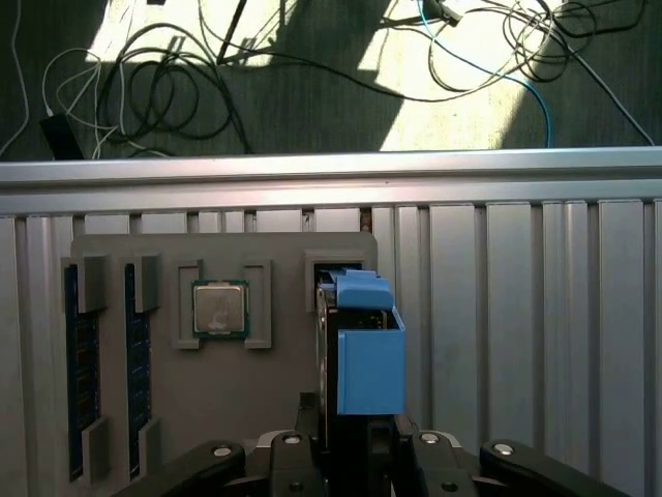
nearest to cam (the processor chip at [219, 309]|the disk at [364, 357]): the disk
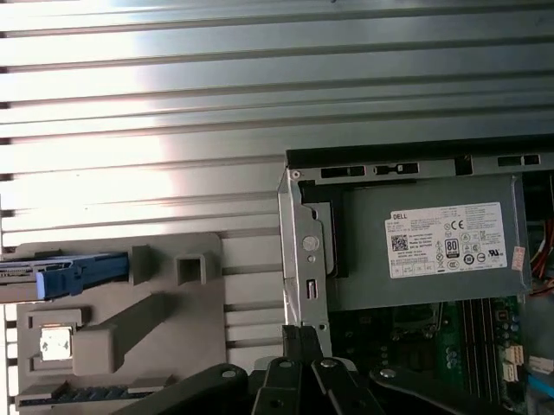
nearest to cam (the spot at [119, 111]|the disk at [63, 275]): the disk at [63, 275]
